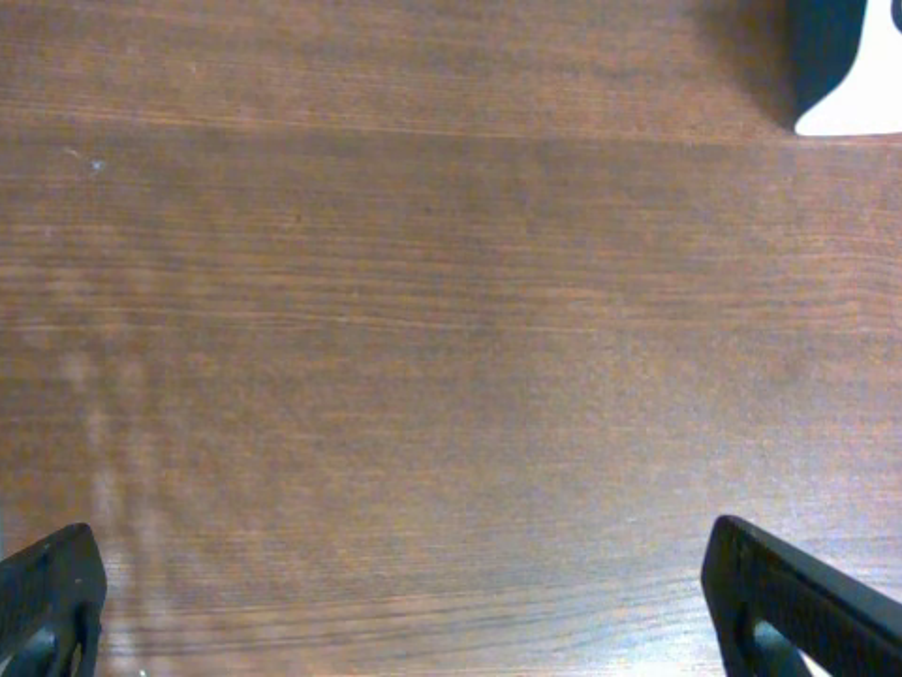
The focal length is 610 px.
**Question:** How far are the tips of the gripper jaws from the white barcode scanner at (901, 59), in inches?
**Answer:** 14 in

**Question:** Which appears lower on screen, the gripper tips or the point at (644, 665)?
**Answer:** the point at (644, 665)

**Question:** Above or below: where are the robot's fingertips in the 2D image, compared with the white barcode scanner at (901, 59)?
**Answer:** below

